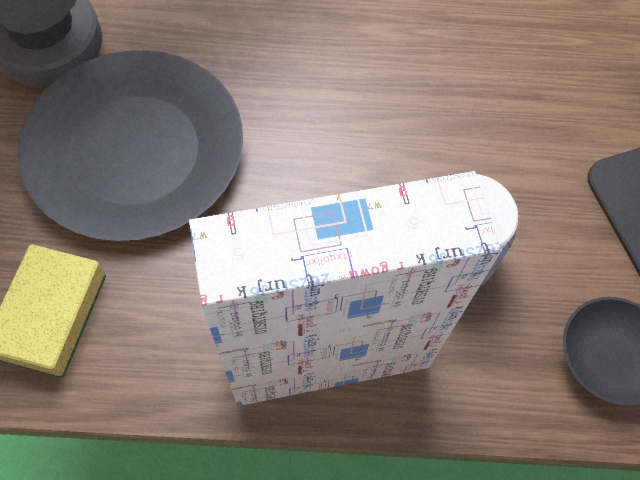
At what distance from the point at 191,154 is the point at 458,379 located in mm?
368

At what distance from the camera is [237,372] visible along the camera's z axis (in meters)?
0.59

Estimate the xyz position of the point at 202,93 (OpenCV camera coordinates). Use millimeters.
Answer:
(-131, -164, 826)

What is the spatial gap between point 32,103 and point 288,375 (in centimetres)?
44.9

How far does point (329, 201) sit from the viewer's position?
47.0 cm

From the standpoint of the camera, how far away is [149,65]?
0.84m

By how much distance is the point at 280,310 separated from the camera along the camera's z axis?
47.6cm

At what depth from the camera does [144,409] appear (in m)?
0.69

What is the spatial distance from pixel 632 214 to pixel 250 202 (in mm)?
406

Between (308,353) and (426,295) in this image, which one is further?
(308,353)

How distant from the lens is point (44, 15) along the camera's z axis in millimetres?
763

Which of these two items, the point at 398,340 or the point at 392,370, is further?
the point at 392,370

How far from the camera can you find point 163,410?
69.4 centimetres

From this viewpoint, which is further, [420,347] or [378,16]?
[378,16]

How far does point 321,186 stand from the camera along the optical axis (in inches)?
31.41

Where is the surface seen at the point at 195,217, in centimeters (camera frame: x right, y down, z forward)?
(-12.7, -2.3, 75.3)

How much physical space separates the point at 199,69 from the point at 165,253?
0.22 metres
